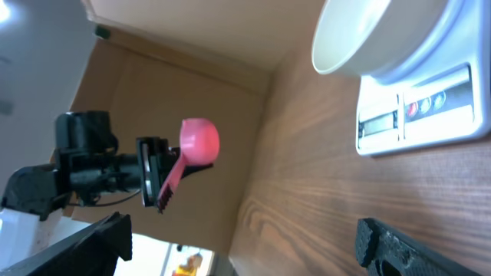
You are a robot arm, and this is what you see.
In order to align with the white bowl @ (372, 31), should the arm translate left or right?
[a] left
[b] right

[b] right

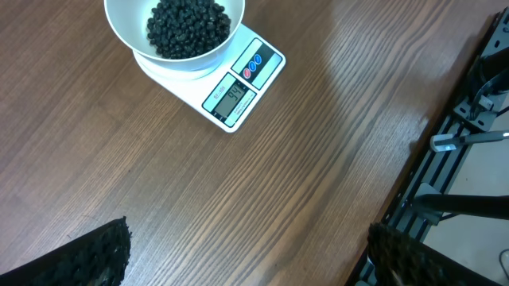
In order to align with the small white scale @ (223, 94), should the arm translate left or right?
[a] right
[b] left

[b] left

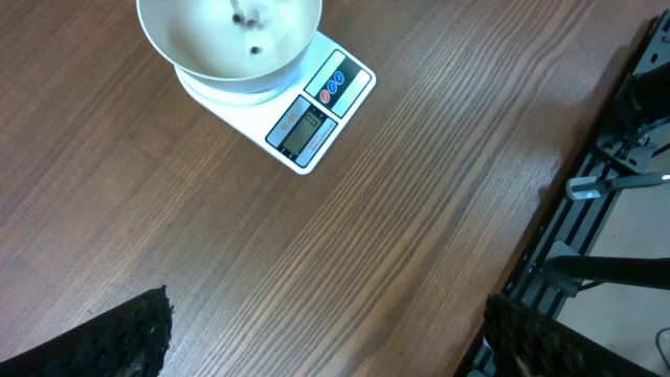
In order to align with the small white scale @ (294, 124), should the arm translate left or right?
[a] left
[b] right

[a] left

